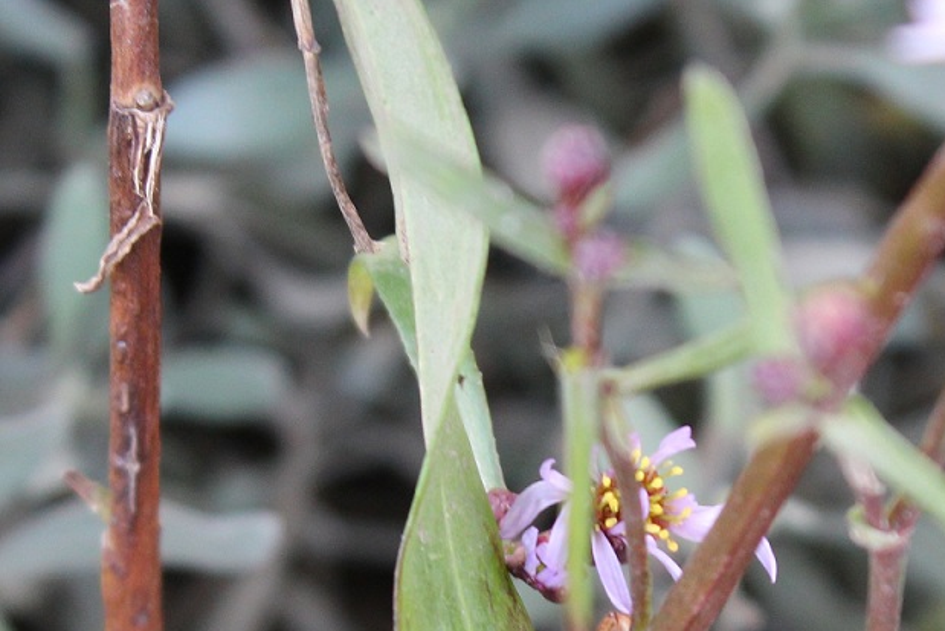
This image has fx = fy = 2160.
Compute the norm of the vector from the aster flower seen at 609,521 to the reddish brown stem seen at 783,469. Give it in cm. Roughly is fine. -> 3 cm
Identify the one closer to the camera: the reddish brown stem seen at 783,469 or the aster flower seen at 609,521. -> the reddish brown stem
